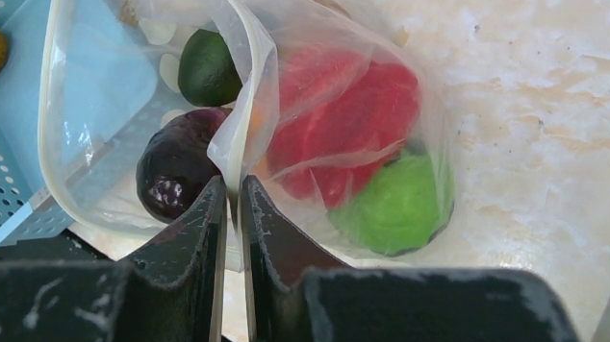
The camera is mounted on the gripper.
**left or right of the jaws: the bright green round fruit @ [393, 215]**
right

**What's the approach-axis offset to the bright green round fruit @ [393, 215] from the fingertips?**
0.039 metres

